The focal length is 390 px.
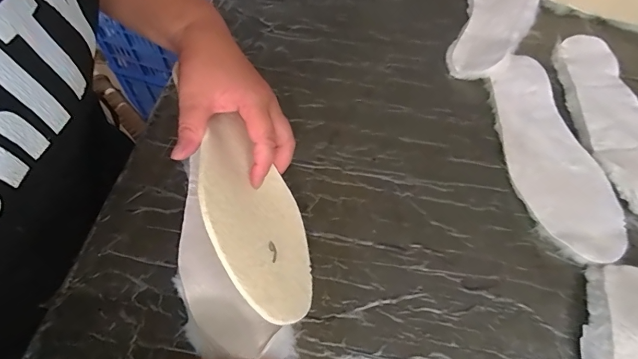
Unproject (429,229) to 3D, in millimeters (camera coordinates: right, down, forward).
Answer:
(111, 50, 395)

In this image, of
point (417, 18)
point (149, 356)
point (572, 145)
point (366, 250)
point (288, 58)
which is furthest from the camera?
point (417, 18)

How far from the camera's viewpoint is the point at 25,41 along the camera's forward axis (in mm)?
220

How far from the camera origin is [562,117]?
462mm

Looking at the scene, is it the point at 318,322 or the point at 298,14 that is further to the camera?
the point at 298,14

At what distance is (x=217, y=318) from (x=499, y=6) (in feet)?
1.80

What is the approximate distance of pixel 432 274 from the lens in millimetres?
372

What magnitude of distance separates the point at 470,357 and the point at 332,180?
209 mm

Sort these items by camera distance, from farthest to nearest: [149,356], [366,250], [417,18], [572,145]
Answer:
1. [417,18]
2. [572,145]
3. [366,250]
4. [149,356]

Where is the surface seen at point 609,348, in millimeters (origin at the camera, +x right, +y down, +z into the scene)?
(229, 134, 312)

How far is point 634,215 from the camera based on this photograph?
0.41m

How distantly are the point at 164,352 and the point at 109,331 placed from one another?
0.165ft

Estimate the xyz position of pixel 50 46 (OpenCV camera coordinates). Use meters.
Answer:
(-0.159, -0.079, 0.234)

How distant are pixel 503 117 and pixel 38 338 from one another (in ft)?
1.66

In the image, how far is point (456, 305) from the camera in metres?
0.36

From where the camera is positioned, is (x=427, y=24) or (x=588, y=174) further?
(x=427, y=24)

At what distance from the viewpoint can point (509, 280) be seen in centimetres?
36.8

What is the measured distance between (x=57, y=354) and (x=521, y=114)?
0.52 meters

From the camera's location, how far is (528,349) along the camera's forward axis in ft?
1.11

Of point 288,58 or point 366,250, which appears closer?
point 366,250

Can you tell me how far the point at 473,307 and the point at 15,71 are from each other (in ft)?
1.25

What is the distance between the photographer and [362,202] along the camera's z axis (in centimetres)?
41.3

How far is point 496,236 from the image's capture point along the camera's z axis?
15.43 inches
